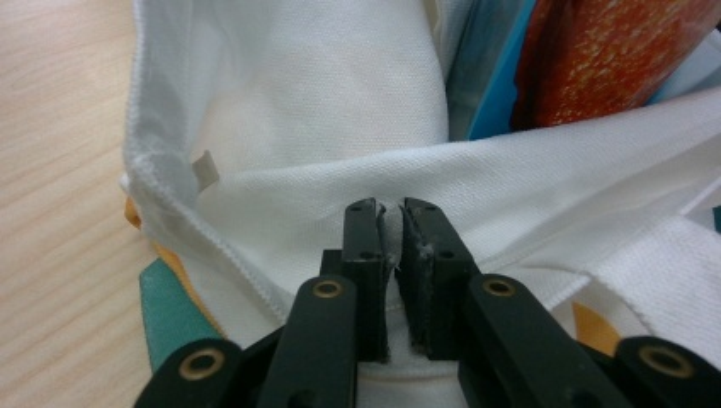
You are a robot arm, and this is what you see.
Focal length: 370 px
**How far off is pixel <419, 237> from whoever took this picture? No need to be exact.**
9 centimeters

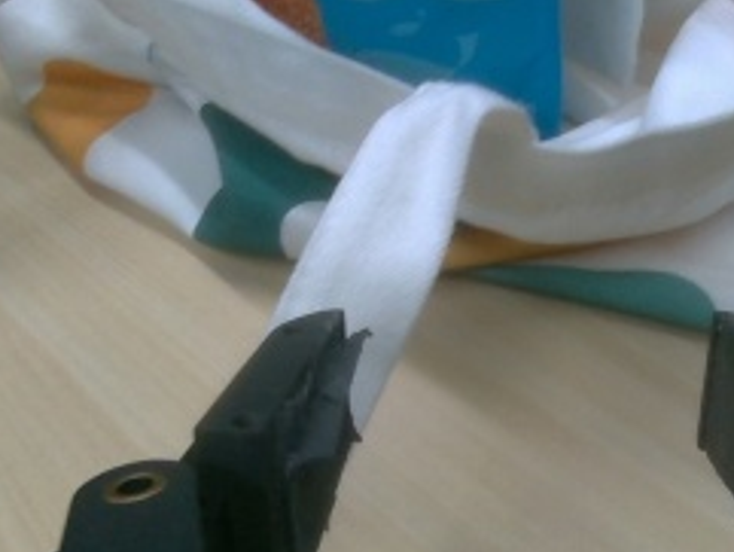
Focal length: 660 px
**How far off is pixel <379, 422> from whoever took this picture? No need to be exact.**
19 centimeters

